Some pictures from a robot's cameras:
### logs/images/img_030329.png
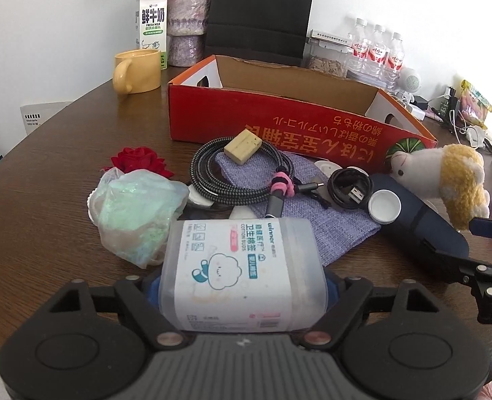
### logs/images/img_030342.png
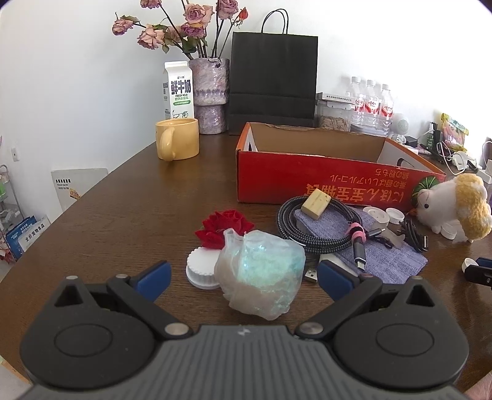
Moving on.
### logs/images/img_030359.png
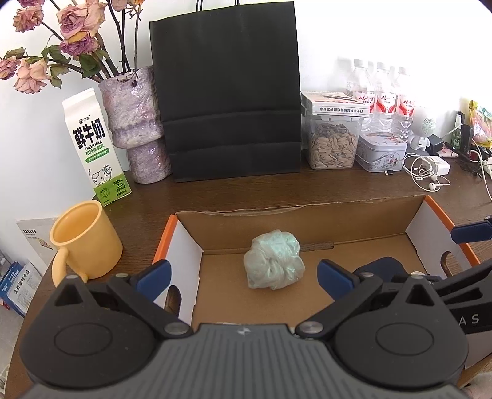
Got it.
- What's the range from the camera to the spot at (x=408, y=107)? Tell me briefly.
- Maybe 0.406 m.
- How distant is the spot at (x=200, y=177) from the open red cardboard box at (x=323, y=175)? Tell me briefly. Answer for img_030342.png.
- Estimated: 0.203 m.
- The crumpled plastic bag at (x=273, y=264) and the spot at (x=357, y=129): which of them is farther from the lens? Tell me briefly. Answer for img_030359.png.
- the spot at (x=357, y=129)
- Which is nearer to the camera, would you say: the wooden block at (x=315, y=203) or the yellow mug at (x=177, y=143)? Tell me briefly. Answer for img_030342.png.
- Pretty sure it's the wooden block.
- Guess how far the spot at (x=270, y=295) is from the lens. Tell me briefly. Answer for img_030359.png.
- The depth is 0.236 m.
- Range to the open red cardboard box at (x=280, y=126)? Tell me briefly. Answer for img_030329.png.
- Estimated at 0.261 m.
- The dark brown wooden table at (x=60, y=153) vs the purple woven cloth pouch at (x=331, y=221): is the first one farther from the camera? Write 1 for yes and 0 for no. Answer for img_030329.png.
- 1
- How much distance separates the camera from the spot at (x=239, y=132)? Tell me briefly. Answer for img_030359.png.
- Its depth is about 0.400 m.
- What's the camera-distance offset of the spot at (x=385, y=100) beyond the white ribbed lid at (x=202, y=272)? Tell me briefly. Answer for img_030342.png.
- It's 0.463 m deeper.
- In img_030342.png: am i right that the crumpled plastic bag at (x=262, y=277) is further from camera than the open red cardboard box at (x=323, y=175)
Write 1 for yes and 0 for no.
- 0
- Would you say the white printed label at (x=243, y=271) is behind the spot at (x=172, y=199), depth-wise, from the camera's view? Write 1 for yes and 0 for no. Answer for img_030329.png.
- 0
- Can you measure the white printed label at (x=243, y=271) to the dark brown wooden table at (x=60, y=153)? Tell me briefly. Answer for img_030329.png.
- Looks like 0.290 m.
